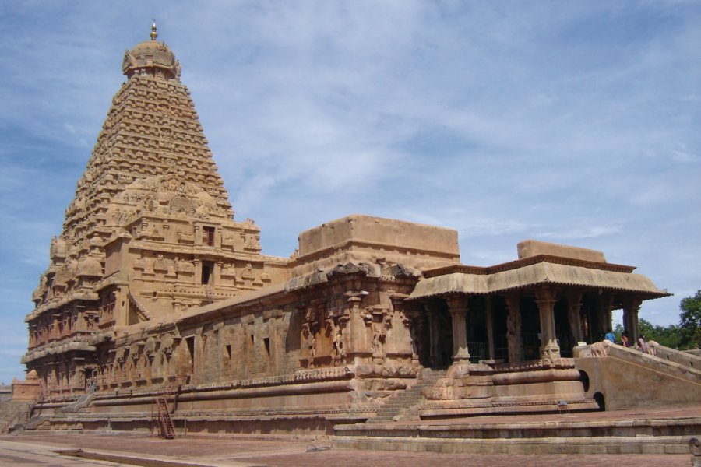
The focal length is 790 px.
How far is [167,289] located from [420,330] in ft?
87.8

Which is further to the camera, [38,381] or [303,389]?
[38,381]

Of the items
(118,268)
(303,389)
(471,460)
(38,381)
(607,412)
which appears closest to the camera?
(471,460)

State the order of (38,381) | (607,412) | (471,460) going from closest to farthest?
1. (471,460)
2. (607,412)
3. (38,381)

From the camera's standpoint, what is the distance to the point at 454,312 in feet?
83.1

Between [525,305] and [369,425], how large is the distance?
8.65 m

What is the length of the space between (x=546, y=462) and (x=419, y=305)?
1316cm

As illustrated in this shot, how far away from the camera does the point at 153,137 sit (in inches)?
2501

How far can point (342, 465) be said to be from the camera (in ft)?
54.3

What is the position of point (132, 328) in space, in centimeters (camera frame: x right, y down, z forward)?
(-1231, 538, 4438)

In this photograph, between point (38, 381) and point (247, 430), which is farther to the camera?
point (38, 381)

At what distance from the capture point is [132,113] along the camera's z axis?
63.7 m

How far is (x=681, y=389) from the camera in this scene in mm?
19859

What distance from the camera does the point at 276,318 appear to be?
29766 mm

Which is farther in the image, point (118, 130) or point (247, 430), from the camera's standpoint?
point (118, 130)

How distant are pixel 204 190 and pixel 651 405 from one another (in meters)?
45.5

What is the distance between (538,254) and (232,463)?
1206cm

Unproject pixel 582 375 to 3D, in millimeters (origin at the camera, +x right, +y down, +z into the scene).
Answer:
(6740, 4121, 22828)

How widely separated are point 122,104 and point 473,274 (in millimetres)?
47370

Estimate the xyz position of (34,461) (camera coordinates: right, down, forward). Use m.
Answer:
(-8.14, 5.87, 20.30)

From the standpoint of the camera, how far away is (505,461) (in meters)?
14.7

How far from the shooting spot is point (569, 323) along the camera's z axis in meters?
24.9

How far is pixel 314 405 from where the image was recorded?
26031 millimetres
